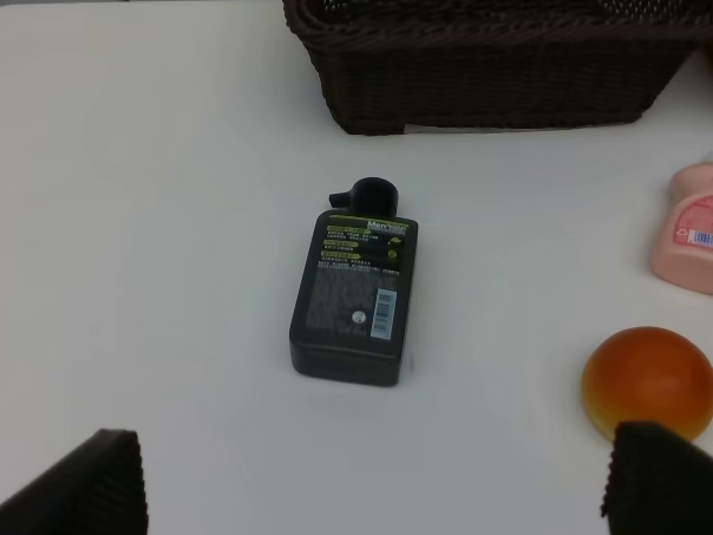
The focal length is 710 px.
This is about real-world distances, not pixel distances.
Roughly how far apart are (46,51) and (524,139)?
0.381 meters

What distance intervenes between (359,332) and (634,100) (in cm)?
27.7

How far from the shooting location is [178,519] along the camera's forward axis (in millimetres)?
351

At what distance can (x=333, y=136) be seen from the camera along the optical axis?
525mm

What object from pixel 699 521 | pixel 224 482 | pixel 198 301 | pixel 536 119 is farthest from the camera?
pixel 536 119

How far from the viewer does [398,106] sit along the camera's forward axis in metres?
0.493

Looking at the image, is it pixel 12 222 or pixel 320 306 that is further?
pixel 12 222

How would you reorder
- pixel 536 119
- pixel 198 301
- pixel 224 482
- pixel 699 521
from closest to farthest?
pixel 699 521 → pixel 224 482 → pixel 198 301 → pixel 536 119

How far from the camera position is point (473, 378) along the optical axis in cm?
40.4

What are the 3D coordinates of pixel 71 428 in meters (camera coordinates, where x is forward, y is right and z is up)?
(0.379, -0.150, -0.084)

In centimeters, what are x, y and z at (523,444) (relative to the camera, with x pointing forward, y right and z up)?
(38.0, 8.8, -9.4)

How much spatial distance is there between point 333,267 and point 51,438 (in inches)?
6.82

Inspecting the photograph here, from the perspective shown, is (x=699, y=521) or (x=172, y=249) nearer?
(x=699, y=521)

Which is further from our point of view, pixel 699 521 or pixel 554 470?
pixel 554 470

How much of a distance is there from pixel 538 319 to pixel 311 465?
16.3cm

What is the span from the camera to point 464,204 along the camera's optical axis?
1.600 feet

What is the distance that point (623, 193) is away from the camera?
0.498 metres

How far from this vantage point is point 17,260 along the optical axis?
17.53 inches

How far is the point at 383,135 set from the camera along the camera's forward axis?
526 millimetres

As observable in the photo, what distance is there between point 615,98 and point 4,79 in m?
0.451

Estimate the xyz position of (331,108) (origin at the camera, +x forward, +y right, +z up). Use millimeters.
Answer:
(509, -18, 113)

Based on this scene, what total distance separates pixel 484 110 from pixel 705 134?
173mm

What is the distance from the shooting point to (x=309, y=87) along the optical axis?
0.559 meters
